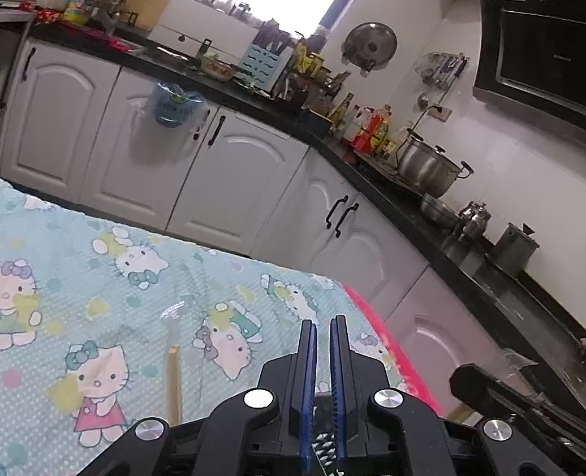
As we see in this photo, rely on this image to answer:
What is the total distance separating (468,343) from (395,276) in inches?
10.75

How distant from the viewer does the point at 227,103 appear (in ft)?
4.02

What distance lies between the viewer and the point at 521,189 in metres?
1.12

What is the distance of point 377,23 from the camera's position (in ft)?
5.41

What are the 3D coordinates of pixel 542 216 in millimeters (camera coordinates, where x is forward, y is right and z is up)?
(1015, 888, 85)

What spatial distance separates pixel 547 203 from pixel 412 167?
531 mm

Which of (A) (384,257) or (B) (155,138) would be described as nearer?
(A) (384,257)

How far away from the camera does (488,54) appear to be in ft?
3.91

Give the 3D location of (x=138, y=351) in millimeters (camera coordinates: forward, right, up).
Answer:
(339, -169, -121)

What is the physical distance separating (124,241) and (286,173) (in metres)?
1.02

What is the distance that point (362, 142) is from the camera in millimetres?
1604

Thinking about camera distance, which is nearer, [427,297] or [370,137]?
[427,297]

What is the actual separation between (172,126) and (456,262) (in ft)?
3.32

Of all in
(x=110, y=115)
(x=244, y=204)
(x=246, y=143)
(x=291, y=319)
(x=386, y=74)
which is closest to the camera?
(x=291, y=319)

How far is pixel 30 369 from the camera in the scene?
0.787 feet

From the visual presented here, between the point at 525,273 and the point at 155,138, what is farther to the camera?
the point at 155,138

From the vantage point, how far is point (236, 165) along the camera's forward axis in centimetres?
136.5

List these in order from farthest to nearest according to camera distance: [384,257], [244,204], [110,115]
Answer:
[244,204] > [110,115] > [384,257]

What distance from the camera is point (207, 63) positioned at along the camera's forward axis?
1.44m

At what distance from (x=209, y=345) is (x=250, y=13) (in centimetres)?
175.8

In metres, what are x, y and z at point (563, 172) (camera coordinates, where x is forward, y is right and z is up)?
(0.968, 0.971, 0.249)

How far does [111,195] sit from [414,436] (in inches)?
57.56

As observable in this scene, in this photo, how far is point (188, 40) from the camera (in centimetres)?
149.8
